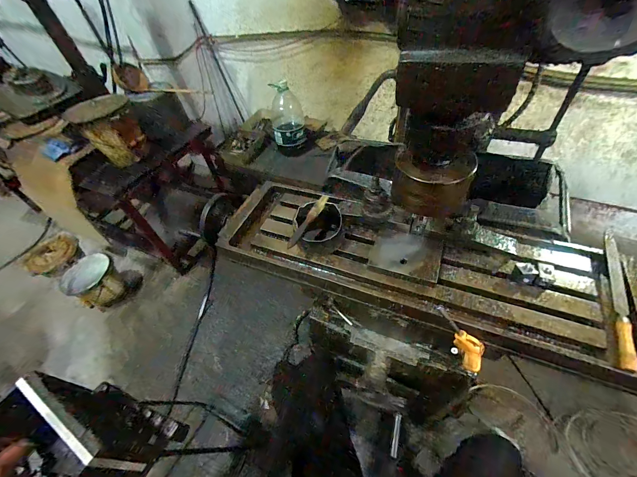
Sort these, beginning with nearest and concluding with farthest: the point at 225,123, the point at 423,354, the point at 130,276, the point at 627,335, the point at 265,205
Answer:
the point at 627,335
the point at 423,354
the point at 265,205
the point at 130,276
the point at 225,123

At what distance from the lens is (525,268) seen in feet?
1.609

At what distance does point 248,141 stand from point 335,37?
2.476 ft

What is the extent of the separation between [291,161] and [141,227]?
0.951 m

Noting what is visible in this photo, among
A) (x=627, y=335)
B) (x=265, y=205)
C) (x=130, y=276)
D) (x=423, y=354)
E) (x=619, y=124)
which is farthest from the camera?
(x=130, y=276)

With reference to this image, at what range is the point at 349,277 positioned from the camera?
1.912ft

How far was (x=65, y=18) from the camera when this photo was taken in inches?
43.88

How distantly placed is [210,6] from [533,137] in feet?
6.695

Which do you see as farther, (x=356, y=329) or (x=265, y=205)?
(x=265, y=205)

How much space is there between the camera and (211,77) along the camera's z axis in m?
1.900

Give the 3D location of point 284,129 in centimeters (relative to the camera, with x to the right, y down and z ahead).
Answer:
(-18.1, -58.4, 149.2)

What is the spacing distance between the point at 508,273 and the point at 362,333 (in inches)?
12.63

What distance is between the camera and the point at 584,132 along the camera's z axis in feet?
4.220

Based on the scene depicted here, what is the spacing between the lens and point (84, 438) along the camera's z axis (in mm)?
627

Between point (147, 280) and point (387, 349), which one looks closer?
point (387, 349)

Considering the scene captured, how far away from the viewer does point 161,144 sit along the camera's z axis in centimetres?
144.3

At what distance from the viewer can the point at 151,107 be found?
1304mm

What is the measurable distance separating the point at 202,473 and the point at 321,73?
2117 millimetres

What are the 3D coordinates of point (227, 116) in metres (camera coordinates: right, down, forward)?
(-0.671, -0.903, 2.046)

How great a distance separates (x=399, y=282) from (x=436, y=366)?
22.8cm

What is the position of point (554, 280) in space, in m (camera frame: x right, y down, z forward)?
(0.407, 0.073, 0.479)

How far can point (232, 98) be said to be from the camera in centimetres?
200.2

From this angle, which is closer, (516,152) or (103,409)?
(103,409)
